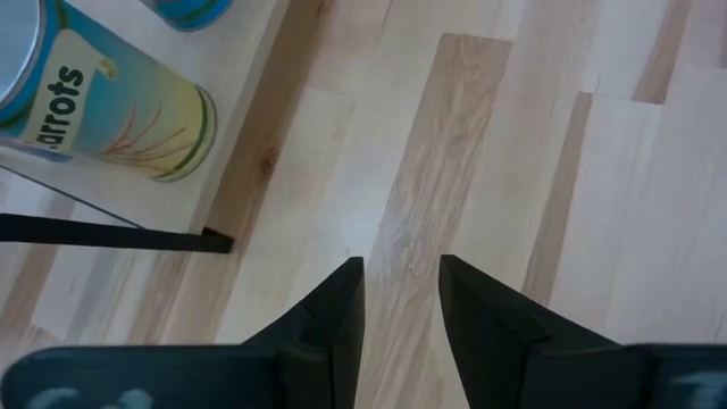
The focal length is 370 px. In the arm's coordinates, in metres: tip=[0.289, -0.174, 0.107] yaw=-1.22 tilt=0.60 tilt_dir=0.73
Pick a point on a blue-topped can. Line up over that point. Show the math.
Blue-topped can: pixel (177, 16)
Going straight down, the gripper lands at: (432, 278)
Error right in the picture ≈ -0.152 m
Error up in the picture ≈ 0.164 m
Picture right, in the arm's axes = (cos(yaw), sin(yaw)) = (cos(-1.22), sin(-1.22)) = (0.344, -0.939)
Picture up, in the arm's axes = (-sin(yaw), cos(yaw)) = (0.939, 0.344)
Move = error right · picture right + error up · picture up = -0.152 · (0.344, -0.939) + 0.164 · (0.939, 0.344) = (0.102, 0.199) m
New position = tip + move = (0.289, -0.174) + (0.102, 0.199) = (0.391, 0.025) m
Distance to move = √(0.102² + 0.199²) = 0.224 m
Lined up already (within 0.02 m)? 0.224 ≥ 0.02, so no
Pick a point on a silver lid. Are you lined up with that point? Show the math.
Silver lid: pixel (24, 49)
Going straight down, the gripper lands at: (432, 278)
Error right in the picture ≈ -0.136 m
Error up in the picture ≈ 0.082 m
Picture right, in the arm's axes = (cos(yaw), sin(yaw)) = (cos(-1.22), sin(-1.22)) = (0.344, -0.939)
Picture up, in the arm's axes = (-sin(yaw), cos(yaw)) = (0.939, 0.344)
Move = error right · picture right + error up · picture up = -0.136 · (0.344, -0.939) + 0.082 · (0.939, 0.344) = (0.030, 0.156) m
New position = tip + move = (0.289, -0.174) + (0.030, 0.156) = (0.319, -0.018) m
Distance to move = √(0.030² + 0.156²) = 0.159 m
Lined up (within 0.02 m)? 0.159 ≥ 0.02, so no
